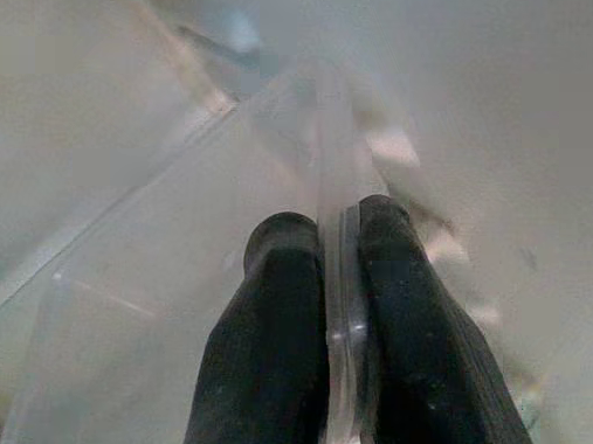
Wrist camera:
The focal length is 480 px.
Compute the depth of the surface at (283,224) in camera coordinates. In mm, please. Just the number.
86
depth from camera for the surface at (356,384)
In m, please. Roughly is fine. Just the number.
0.07
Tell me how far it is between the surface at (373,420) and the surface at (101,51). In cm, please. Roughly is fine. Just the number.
27
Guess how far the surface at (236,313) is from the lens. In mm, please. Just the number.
68
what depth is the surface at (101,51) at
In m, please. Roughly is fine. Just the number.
0.27
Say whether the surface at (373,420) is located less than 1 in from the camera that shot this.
no
